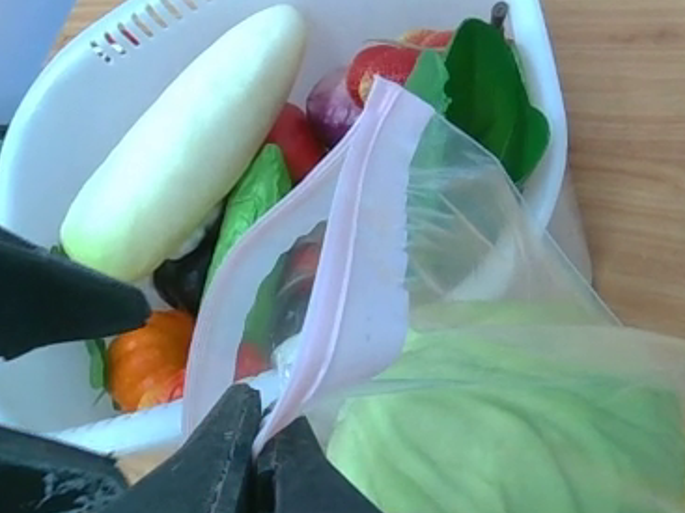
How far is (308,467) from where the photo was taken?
10.3 centimetres

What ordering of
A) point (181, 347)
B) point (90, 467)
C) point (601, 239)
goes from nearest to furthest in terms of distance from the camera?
point (90, 467) < point (601, 239) < point (181, 347)

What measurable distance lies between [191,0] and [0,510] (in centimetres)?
36.5

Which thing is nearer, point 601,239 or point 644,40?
point 601,239

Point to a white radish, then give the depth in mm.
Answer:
[183, 146], 458 mm

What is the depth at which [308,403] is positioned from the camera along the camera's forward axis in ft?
0.43

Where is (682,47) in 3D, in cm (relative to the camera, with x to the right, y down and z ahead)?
(18.9, -11.6, 46.5)

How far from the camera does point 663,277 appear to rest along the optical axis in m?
0.41

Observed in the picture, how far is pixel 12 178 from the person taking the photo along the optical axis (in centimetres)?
51.0

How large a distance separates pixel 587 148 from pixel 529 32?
5.87 inches

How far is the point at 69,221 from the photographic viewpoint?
18.71 inches

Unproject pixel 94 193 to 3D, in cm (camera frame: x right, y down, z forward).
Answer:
(-14.9, -3.8, 47.4)

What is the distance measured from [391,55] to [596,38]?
0.16 m

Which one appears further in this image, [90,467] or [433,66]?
[433,66]

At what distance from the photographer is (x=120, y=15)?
1.656ft

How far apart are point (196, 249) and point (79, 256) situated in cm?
7.1

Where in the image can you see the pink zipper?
(361,258)

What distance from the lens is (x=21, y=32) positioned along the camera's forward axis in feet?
2.86

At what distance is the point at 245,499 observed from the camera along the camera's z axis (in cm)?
9.8
